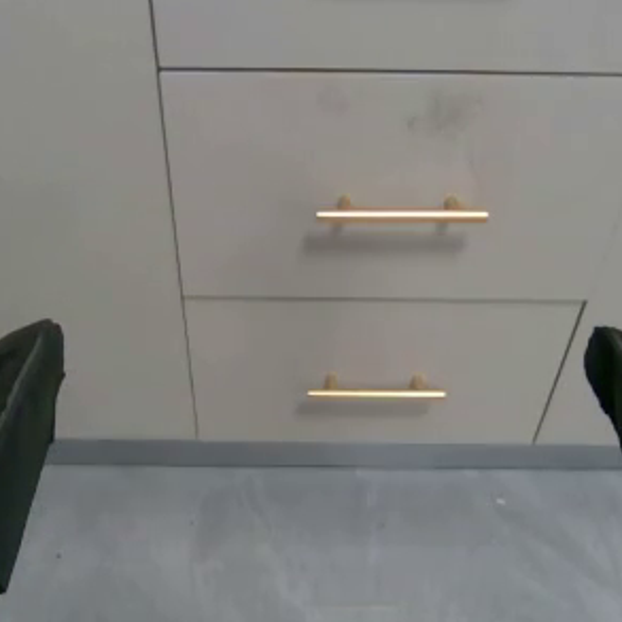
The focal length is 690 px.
[request] Roughly how long would you say the pulled-out drawer at x=398, y=372 is in centimetres?
[reply] 43
